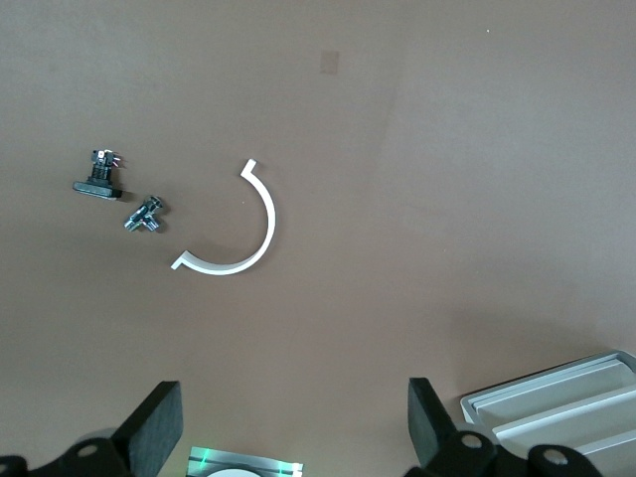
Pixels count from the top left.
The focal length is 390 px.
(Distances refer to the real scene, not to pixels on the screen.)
Distance between the spot at pixel (29, 258) and the spot at pixel (11, 142) please Answer: 16.7 centimetres
What's the distance to the spot at pixel (367, 209) from the camera position? Answer: 56.4 centimetres
Tell me how far into the scene the spot at pixel (305, 21) sits, measured from the camera. Answer: 50.0 centimetres
So how far is the spot at pixel (335, 202) from the spot at pixel (514, 77)? Answer: 30.0 centimetres
How far does the spot at pixel (29, 258) lie from the point of view of this shot? Answer: 56.5 centimetres
What's the camera depth reading for the spot at pixel (335, 202)? Answer: 56.0 centimetres
If I'm looking through this camera, how far away is the spot at pixel (11, 142)? Answer: 52.5 centimetres
